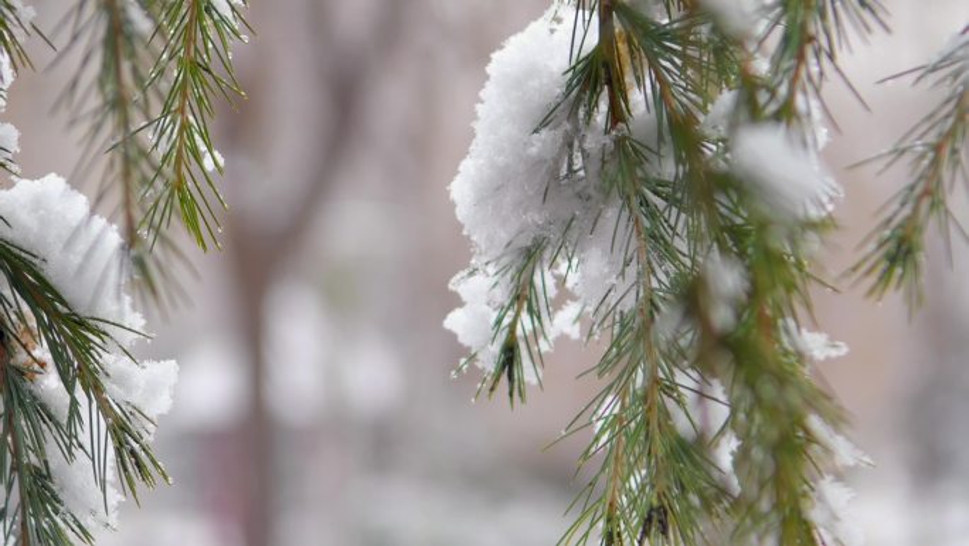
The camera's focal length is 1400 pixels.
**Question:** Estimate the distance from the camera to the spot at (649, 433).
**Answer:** Looks like 440 millimeters.

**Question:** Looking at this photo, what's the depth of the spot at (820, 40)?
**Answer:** 431 millimeters from the camera.

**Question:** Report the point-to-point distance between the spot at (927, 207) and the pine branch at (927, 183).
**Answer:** Close to 8 millimeters.

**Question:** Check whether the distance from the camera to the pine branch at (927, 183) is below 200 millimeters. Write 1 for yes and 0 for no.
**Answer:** 0

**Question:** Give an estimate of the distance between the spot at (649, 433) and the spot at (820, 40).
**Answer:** roughly 132 millimeters

